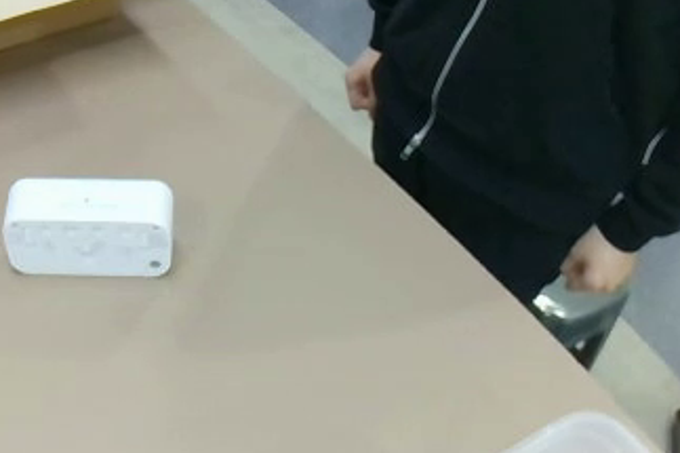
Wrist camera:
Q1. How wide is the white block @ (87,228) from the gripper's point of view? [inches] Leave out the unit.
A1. 3.2

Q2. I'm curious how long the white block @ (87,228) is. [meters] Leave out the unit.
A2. 0.137

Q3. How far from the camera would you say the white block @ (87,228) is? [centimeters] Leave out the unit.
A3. 58.1

